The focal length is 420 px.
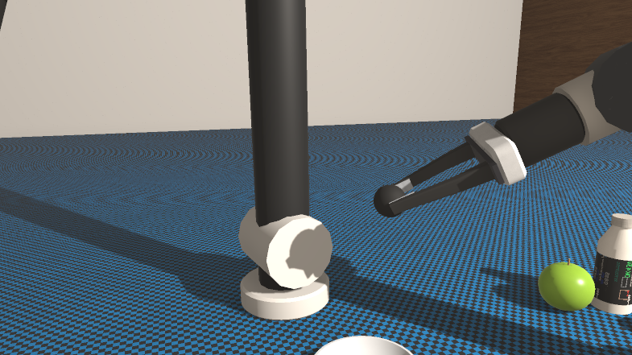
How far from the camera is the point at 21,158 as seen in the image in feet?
7.098

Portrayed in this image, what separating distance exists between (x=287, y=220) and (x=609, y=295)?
48.5 cm

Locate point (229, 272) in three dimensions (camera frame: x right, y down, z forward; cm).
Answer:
(-15.8, 17.5, 77.7)

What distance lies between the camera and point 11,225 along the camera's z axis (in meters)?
1.075

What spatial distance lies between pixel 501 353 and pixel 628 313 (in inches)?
9.58

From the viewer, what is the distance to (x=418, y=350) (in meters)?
0.533

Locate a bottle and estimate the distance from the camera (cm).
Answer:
(617, 266), 59.8 cm

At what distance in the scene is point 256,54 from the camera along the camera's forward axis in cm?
56.9

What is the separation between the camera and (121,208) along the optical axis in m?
1.216

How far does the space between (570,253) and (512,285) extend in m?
0.223

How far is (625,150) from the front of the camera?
2221 millimetres

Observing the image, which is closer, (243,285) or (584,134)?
(584,134)

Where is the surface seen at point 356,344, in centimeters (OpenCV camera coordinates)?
(4.9, 20.6, 51.5)

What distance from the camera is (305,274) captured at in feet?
2.018

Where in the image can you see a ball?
(386, 198)

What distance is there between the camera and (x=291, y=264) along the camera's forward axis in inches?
23.66

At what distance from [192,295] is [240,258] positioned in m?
0.161
